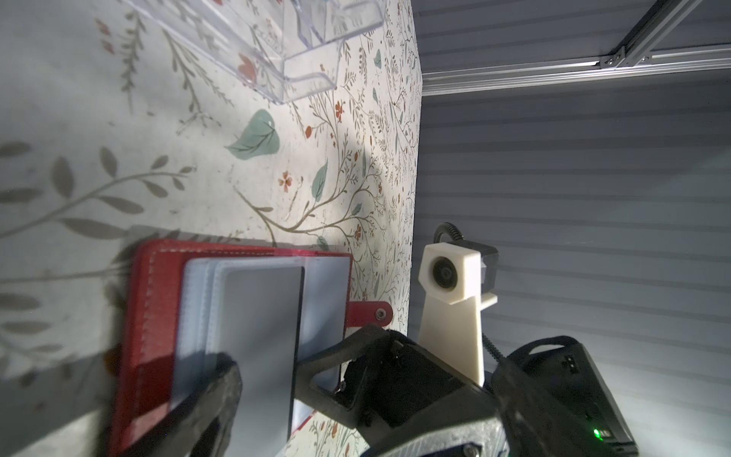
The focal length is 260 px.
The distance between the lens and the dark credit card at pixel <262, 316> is 11.3 cm.
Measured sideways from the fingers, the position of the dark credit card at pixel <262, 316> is 4.5 cm left.
